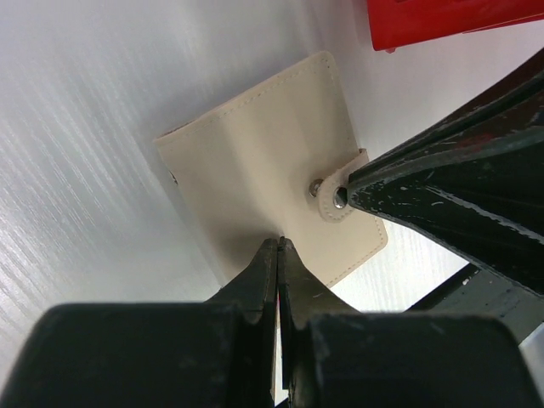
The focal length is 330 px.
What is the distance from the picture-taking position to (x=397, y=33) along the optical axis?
124 mm

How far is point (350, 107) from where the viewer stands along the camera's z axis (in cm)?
16.2

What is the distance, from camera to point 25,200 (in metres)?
0.114

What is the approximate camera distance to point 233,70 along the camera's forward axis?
133 millimetres

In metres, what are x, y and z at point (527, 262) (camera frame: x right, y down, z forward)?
(0.083, 0.019, 0.109)

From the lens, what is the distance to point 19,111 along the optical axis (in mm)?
106

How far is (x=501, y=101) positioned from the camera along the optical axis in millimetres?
95

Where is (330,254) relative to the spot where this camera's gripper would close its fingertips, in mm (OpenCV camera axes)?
(26, 6, 15)

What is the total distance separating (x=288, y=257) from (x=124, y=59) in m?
0.090

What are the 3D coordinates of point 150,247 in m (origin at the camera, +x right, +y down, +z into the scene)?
(-0.052, 0.018, 0.137)

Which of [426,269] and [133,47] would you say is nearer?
[133,47]

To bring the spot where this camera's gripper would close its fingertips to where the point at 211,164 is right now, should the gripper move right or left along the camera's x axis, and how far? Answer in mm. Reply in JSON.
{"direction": "left", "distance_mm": 25}

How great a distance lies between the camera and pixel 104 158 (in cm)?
12.1

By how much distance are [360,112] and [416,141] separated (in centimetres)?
5.5

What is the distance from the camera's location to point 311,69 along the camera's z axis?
13.2cm

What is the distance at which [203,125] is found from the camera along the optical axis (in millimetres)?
119

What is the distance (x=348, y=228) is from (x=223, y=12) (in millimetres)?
108

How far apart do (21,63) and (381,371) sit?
130 millimetres

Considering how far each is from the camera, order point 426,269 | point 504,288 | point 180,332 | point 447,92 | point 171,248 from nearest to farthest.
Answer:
point 180,332, point 171,248, point 447,92, point 426,269, point 504,288

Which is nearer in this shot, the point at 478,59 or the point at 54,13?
the point at 54,13

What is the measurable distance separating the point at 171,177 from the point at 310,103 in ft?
0.210

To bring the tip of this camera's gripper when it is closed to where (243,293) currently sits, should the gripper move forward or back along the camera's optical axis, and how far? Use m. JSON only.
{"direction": "back", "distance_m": 0.065}

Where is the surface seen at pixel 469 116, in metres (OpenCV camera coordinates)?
(0.060, -0.028, 0.102)

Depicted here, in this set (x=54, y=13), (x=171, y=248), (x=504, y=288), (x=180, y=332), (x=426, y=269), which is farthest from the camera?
(x=504, y=288)

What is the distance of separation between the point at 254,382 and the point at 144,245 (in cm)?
9.6

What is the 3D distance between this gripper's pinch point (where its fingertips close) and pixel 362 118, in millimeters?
78

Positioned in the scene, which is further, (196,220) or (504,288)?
(504,288)
